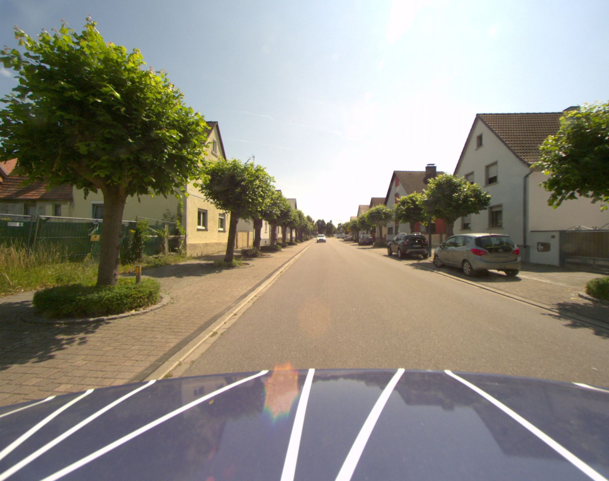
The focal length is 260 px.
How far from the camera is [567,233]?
11.2 meters

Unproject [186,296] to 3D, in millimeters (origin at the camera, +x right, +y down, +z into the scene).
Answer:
(-3144, 1502, 7245)

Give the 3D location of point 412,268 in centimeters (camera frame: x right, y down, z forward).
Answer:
(537, 140, 1294)

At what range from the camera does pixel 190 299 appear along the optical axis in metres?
6.93

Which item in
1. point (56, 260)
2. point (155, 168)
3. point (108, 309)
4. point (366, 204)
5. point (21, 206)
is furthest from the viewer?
point (366, 204)

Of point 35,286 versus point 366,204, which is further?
point 366,204

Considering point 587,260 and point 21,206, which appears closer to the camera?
point 587,260

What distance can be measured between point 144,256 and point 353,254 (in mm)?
14374

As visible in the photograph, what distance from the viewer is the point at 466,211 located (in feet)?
43.1

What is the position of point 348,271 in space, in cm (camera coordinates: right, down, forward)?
(197, 136, 1180)

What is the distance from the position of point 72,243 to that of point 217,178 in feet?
18.3

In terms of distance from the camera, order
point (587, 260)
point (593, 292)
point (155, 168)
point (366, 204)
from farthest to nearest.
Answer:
1. point (366, 204)
2. point (587, 260)
3. point (593, 292)
4. point (155, 168)

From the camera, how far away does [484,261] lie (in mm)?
9060

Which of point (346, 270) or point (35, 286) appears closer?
point (35, 286)

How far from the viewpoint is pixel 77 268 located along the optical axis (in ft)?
30.2

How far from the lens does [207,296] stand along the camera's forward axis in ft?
23.7

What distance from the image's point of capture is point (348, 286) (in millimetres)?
8422

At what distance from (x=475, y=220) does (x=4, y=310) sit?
21.9 metres

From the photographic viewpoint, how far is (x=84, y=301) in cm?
487

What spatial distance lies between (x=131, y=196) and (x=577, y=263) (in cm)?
1589

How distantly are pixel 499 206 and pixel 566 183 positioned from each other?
34.3 feet

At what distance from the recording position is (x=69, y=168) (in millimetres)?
4404

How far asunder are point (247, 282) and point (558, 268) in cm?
1354
